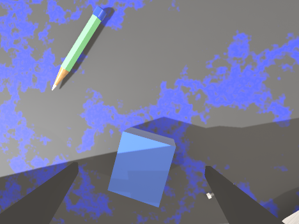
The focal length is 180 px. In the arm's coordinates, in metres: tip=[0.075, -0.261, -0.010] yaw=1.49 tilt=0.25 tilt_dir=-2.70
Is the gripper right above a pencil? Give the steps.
Pencil: at (79, 44)
Where the gripper would land: (145, 158)
Offset right in the picture ≈ -0.066 m
Offset up in the picture ≈ 0.112 m
Picture right, in the arm's axes = (cos(yaw), sin(yaw)) = (cos(1.49), sin(1.49)) = (0.081, 0.997)
Picture up, in the arm's axes = (-sin(yaw), cos(yaw)) = (-0.997, 0.081)
Move = offset right × picture right + offset up × picture up = -0.066 × (0.081, 0.997) + 0.112 × (-0.997, 0.081) = (-0.117, -0.057) m
Target = tip + move = (0.075, -0.261) + (-0.117, -0.057) = (-0.042, -0.318) m
Distance to move = √((-0.117)² + (-0.057)²) = 0.130 m
Lined up (within 0.02 m)? 0.130 ≥ 0.02, so no
